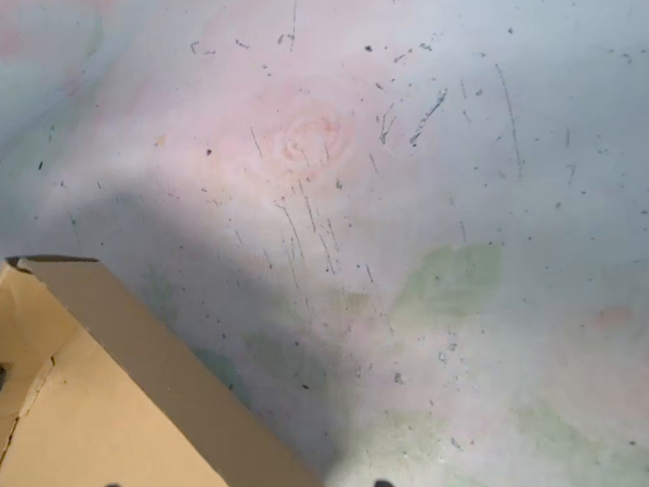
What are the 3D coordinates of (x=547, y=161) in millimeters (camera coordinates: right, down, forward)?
(91, -32, 211)

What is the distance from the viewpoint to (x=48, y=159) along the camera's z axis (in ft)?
0.858

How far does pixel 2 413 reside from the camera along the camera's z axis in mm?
194

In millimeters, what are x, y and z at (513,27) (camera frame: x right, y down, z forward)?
(82, -91, 224)

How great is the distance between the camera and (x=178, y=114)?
0.815 ft

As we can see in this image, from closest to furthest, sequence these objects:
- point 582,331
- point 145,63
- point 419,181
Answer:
point 582,331
point 419,181
point 145,63

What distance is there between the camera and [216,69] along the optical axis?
0.249 meters

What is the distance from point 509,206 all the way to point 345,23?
118 mm

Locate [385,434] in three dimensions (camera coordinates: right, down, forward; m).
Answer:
(0.024, 0.078, 0.201)

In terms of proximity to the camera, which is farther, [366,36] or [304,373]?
[366,36]

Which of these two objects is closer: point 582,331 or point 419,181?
point 582,331

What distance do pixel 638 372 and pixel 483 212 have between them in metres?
0.077

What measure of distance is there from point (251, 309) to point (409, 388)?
0.080 m

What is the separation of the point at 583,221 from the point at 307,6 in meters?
0.164

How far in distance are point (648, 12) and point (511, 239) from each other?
0.103 m

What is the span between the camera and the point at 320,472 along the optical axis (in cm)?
20.2

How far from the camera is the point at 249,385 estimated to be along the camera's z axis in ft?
0.700

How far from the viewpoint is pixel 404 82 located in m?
0.228

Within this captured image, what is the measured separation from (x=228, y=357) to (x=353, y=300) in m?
0.068

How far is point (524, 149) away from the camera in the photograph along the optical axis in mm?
213

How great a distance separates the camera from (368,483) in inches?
7.79

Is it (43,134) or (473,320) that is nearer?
(473,320)

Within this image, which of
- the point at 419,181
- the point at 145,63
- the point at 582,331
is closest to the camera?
the point at 582,331
